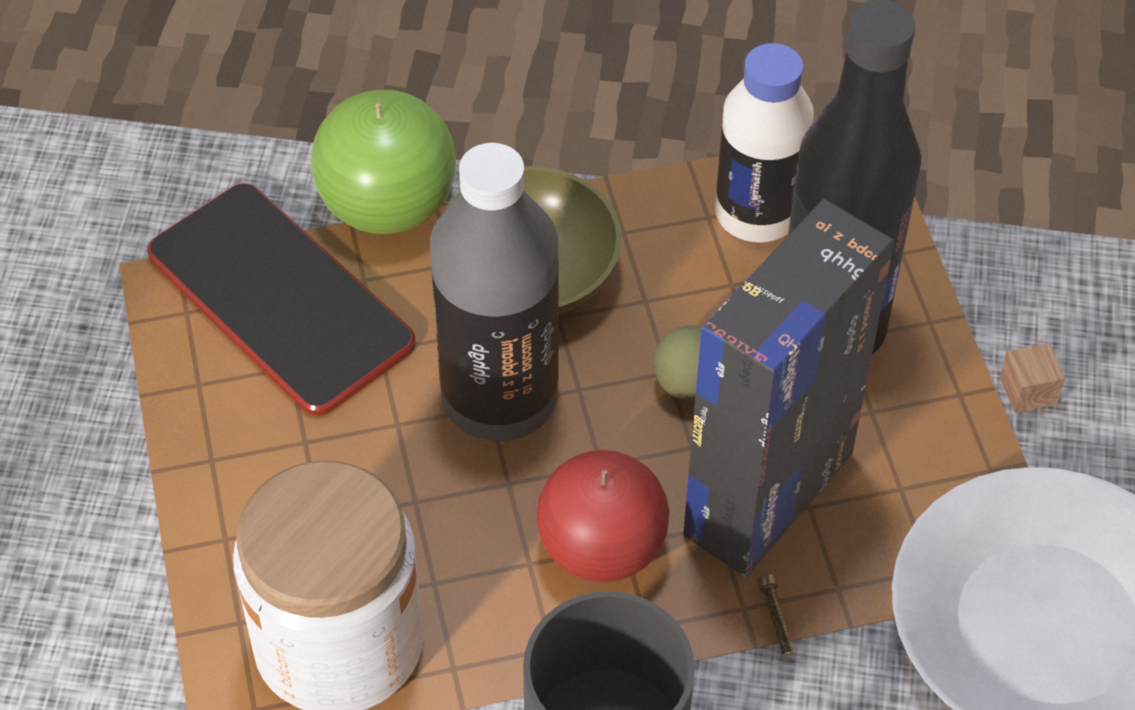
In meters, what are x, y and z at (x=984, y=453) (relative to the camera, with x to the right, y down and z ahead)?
(0.218, 0.051, 1.176)

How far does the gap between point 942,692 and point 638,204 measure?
34.6cm

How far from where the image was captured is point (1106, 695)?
1089mm

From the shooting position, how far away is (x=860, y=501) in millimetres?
1158

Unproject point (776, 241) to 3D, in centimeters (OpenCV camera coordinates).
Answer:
(11.6, -6.3, 125.7)

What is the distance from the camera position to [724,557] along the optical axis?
1131 millimetres

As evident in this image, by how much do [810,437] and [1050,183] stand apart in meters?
1.150

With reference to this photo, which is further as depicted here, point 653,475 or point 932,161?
point 932,161

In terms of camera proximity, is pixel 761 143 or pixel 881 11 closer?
pixel 881 11

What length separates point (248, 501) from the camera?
1031mm

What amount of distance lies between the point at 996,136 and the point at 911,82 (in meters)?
0.104

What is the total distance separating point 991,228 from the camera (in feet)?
4.147

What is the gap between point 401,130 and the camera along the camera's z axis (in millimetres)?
1209

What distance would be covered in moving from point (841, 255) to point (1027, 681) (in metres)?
0.237

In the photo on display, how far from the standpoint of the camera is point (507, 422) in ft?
3.822

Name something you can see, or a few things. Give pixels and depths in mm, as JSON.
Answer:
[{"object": "bolt", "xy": [776, 612], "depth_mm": 1112}, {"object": "jar", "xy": [329, 587], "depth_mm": 1004}]

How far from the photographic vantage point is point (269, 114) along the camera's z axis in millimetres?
2215

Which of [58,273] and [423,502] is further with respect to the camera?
[58,273]
